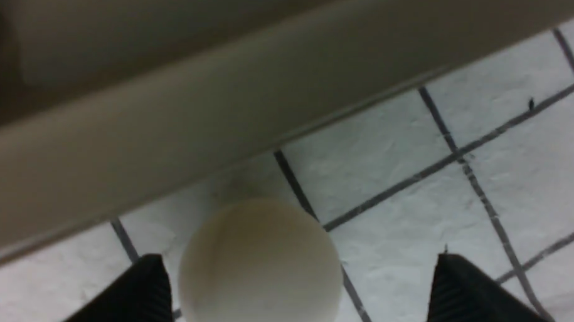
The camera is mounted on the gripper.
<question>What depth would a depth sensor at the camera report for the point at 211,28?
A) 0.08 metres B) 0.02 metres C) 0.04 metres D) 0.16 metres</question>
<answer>D)</answer>
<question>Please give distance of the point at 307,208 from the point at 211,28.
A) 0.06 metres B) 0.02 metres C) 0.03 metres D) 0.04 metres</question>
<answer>A)</answer>
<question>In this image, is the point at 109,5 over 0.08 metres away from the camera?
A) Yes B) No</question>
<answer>A)</answer>
